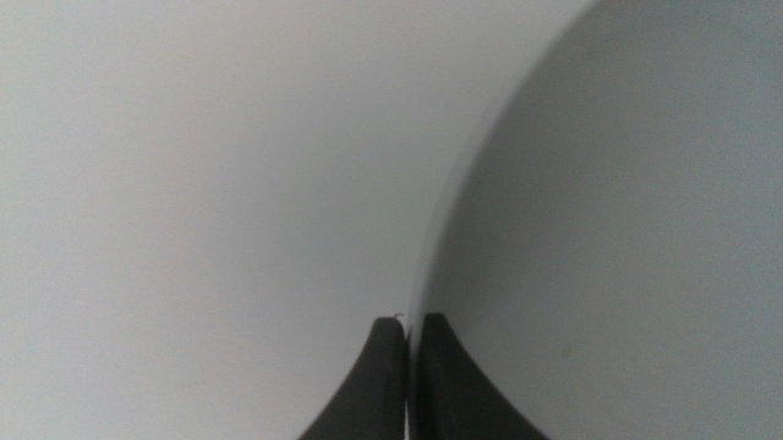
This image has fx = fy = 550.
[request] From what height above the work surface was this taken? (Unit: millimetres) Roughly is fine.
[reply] The camera is 184 mm above the work surface.
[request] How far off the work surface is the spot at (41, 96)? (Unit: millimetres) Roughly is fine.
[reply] The spot at (41, 96) is 0 mm above the work surface.
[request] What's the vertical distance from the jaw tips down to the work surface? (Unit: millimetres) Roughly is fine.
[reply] The tool tip's height over the work surface is 73 mm.
